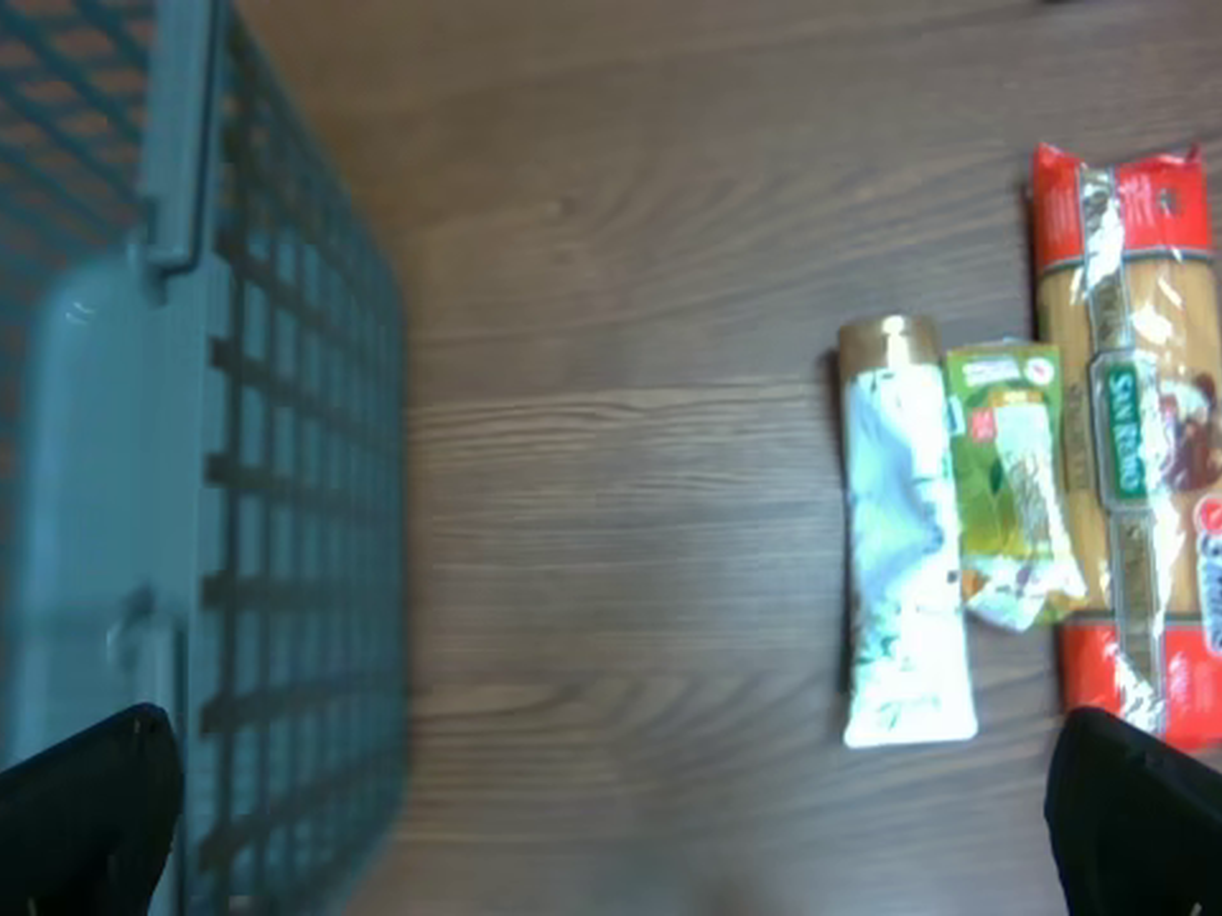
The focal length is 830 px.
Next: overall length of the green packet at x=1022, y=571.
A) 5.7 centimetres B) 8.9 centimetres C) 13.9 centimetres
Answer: C
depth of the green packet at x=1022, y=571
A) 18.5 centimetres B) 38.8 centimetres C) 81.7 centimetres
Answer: B
